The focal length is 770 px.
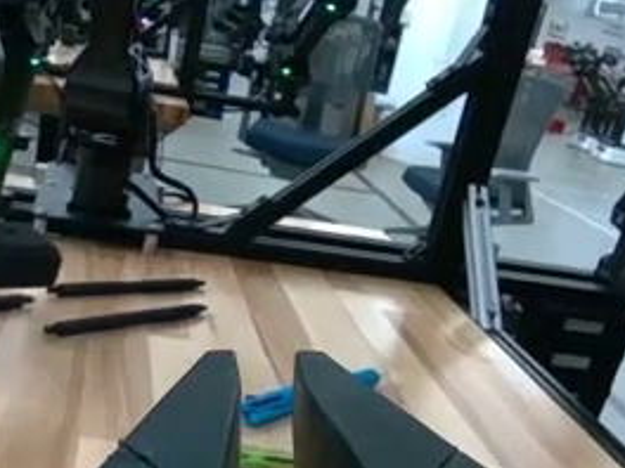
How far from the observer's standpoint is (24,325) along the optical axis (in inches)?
20.81

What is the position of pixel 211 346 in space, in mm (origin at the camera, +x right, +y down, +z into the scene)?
(-76, 84, 567)

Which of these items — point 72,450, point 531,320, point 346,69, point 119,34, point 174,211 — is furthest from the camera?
point 346,69

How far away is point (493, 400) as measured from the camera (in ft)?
1.94

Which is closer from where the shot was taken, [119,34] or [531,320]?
[119,34]

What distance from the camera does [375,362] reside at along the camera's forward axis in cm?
60.9

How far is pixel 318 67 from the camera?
193.7 cm

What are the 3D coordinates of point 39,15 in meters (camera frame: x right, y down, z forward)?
(-0.158, -0.127, 0.430)

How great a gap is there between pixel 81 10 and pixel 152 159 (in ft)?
0.54

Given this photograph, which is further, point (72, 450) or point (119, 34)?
point (119, 34)

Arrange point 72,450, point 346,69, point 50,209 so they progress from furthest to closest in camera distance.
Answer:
point 346,69 > point 50,209 > point 72,450

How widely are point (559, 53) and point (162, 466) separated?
5.41 metres

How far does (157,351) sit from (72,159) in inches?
13.12

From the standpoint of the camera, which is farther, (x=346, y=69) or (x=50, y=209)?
(x=346, y=69)

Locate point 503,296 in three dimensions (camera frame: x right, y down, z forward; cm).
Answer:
(19.7, 6.7, 84.2)

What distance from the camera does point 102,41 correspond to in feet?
2.17

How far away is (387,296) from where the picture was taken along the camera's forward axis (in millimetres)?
761

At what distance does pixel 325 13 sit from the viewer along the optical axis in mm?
1742

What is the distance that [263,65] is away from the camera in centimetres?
207.7

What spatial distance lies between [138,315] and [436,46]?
463.6 centimetres

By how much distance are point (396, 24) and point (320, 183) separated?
4462 millimetres

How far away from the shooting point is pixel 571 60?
5092mm

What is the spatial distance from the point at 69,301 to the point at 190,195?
274 millimetres
